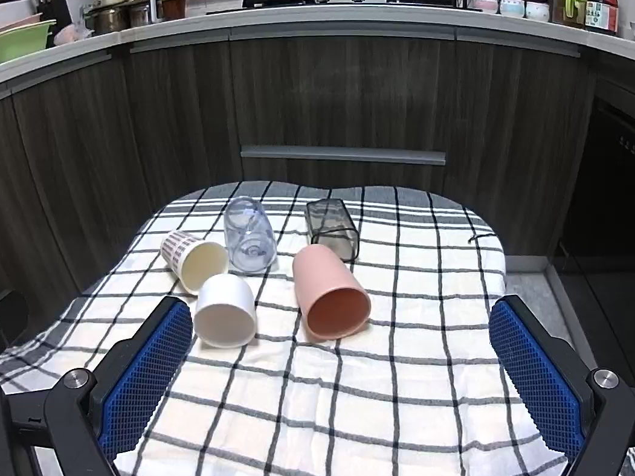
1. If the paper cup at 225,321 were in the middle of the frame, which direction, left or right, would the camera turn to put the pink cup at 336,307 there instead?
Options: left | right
right
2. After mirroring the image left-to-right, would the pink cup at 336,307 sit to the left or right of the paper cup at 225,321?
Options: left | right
left
